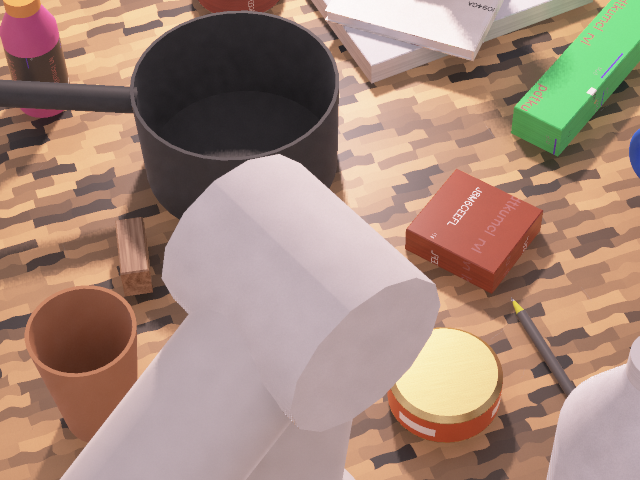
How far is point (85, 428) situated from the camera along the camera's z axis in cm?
106.1

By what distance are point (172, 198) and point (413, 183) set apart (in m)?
0.204

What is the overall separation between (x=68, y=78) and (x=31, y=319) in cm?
33.5

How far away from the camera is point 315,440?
73.2cm

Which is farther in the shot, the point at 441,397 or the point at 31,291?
the point at 31,291

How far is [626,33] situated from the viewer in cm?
129.4

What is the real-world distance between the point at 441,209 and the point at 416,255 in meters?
0.043

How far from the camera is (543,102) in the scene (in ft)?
4.081

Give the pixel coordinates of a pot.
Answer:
(215, 101)

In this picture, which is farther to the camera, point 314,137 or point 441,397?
point 314,137

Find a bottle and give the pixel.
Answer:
(33, 47)

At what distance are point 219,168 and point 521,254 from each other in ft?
0.837

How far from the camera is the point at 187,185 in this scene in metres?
1.167

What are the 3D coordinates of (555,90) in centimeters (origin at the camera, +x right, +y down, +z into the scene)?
(20.2, -12.8, 125.2)

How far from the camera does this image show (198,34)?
4.072 feet

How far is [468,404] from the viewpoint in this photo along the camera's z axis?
1.056 metres

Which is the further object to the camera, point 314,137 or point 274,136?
point 274,136

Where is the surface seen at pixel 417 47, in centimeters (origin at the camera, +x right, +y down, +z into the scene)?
(8.7, -17.2, 130.4)

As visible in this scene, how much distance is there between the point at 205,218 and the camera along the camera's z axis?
67.9 centimetres
